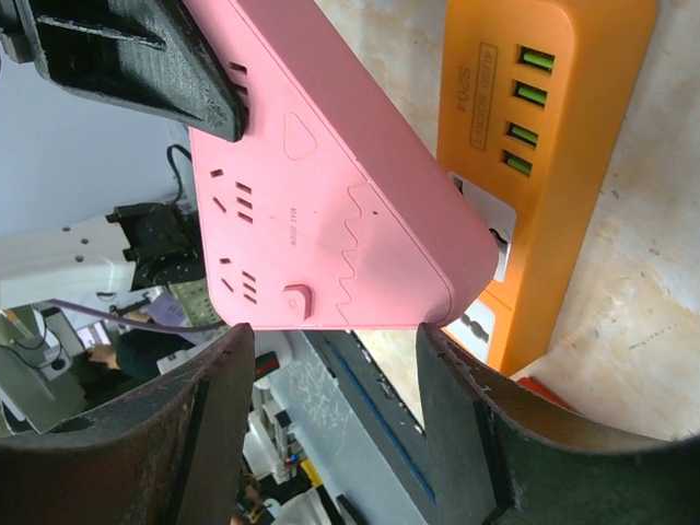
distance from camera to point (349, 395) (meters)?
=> 0.494 meters
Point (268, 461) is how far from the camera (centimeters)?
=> 110.4 centimeters
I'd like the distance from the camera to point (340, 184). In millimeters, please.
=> 138 millimeters
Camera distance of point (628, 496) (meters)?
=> 0.045 meters
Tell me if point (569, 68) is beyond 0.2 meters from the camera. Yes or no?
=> No
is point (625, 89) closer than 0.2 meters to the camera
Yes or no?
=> Yes
